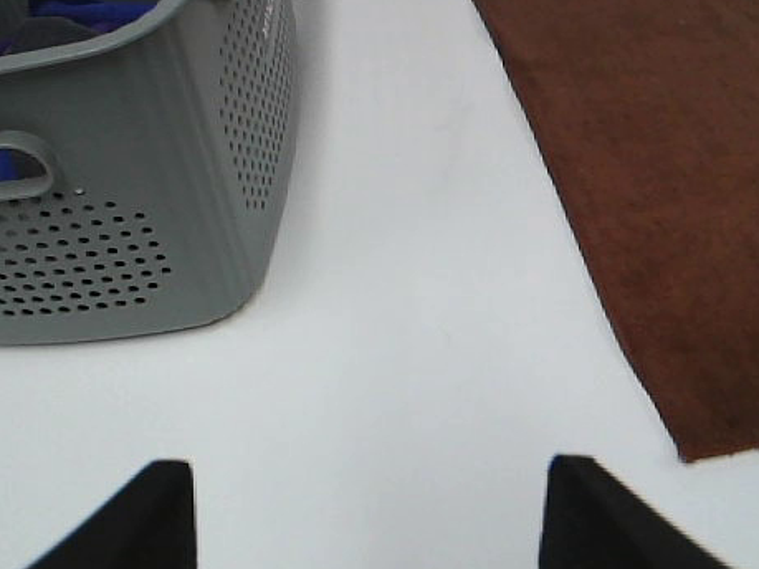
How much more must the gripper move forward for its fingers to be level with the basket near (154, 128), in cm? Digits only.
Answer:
26.3
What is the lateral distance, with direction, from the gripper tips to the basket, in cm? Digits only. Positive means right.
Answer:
-8.9
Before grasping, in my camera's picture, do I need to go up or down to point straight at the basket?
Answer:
up
